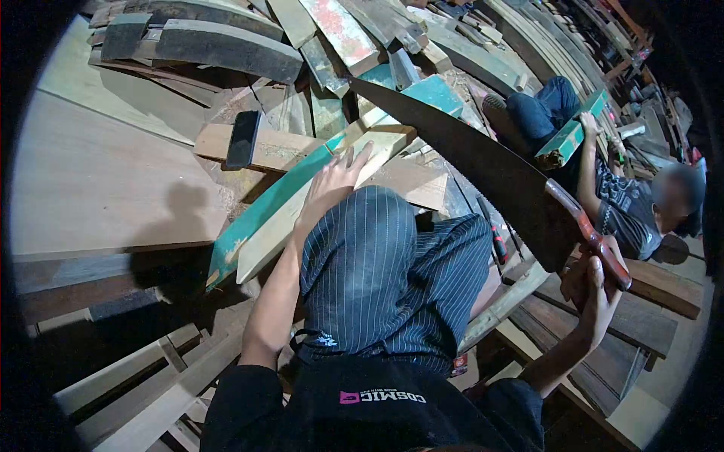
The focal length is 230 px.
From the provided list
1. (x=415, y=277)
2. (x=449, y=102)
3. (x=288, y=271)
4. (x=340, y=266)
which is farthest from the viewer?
(x=415, y=277)

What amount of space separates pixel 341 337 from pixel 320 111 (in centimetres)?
58.7

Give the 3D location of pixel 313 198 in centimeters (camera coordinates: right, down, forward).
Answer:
(-7.9, -3.9, 33.6)

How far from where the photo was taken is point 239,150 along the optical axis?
0.528m

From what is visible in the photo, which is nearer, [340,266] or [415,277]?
[340,266]

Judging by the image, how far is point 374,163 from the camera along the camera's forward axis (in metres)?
0.359

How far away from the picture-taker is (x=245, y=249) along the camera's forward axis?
0.452m

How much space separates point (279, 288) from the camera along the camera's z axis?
31.0 centimetres

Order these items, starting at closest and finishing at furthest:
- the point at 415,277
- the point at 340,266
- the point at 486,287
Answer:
the point at 340,266 → the point at 415,277 → the point at 486,287

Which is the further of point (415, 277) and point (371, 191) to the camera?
point (415, 277)

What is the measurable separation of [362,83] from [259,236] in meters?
0.373

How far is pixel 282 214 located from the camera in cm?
44.7

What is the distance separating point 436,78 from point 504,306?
2.036 feet

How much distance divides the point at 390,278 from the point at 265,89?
768 mm

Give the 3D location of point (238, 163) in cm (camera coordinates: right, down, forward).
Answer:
(-34.0, -16.0, 53.1)

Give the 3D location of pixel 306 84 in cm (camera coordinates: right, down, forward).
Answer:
(-21.2, -48.2, 67.9)

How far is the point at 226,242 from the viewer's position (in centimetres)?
49.9

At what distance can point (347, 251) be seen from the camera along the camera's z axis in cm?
26.5

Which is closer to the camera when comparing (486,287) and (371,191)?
(371,191)

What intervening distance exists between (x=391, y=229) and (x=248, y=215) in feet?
1.285

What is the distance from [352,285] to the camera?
0.280 m

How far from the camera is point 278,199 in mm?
475

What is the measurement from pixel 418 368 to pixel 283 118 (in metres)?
0.799
